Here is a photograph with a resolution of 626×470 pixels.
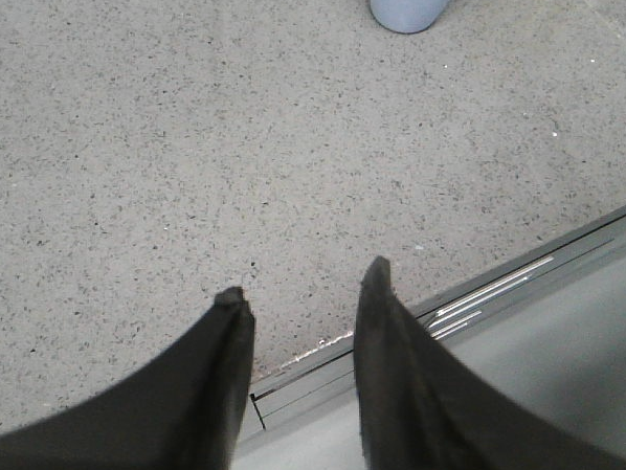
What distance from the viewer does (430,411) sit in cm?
7.8

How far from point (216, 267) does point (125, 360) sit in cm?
7.1

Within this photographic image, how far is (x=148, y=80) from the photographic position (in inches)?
14.49

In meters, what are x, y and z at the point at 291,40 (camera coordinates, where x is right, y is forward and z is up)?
(-0.017, 0.389, 0.150)

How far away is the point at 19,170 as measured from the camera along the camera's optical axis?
33.4cm

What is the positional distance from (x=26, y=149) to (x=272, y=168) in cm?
16.3

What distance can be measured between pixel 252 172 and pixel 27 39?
0.203 meters

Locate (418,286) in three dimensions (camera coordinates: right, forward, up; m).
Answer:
(0.064, 0.316, -0.031)

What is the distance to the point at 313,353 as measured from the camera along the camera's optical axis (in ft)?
0.976

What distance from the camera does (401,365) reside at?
0.093 meters

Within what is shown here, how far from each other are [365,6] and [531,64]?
5.39 inches

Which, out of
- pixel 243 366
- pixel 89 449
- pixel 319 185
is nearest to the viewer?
pixel 89 449

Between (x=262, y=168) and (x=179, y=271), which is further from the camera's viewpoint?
(x=262, y=168)

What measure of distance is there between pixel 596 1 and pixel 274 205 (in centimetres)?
32.7

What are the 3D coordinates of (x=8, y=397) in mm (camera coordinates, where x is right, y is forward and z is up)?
(-161, 280, -86)

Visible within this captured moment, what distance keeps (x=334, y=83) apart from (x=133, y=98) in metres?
0.144

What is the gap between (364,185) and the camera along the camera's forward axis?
342mm

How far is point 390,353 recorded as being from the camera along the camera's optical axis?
10.1 centimetres

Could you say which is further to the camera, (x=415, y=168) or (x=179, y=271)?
(x=415, y=168)

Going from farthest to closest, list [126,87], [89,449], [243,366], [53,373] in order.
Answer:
[126,87]
[53,373]
[243,366]
[89,449]

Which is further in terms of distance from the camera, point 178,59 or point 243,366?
point 178,59

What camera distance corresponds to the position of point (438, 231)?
33.1 cm

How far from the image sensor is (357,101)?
369 millimetres
